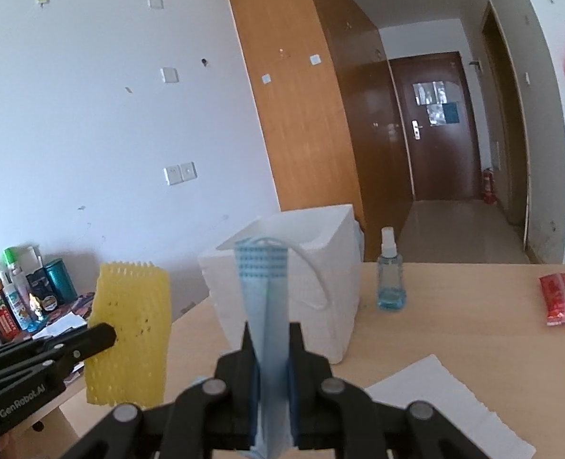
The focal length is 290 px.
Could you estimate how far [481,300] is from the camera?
1.207 feet

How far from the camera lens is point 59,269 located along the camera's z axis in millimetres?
755

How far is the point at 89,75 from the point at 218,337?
117.7 cm

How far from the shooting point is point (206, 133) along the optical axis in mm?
1467

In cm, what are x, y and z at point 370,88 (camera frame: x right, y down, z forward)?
(73.3, -119.3, 215.9)

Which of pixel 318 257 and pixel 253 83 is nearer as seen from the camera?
pixel 318 257

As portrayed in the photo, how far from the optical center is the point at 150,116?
1175 millimetres

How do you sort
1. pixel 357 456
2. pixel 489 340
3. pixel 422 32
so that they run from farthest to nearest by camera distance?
pixel 422 32 → pixel 489 340 → pixel 357 456

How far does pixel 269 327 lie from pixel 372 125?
2256 millimetres

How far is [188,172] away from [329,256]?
4.007 feet

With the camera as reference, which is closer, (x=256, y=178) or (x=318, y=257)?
(x=318, y=257)

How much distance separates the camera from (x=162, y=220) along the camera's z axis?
1230mm

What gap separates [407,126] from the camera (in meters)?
3.52

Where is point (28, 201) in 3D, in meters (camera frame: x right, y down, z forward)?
(-0.878, -0.122, 0.722)

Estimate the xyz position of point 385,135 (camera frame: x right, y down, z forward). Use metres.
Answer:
(0.948, -0.872, 2.472)

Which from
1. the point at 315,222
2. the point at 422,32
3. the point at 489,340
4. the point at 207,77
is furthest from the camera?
the point at 422,32

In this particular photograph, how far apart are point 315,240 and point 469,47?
412.8cm

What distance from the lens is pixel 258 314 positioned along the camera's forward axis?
0.09m

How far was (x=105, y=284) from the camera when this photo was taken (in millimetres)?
192

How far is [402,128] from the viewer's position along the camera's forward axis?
11.462 ft

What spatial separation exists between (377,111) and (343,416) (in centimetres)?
258.4

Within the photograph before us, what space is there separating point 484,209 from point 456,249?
4.433 ft

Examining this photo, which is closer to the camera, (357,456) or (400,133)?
(357,456)
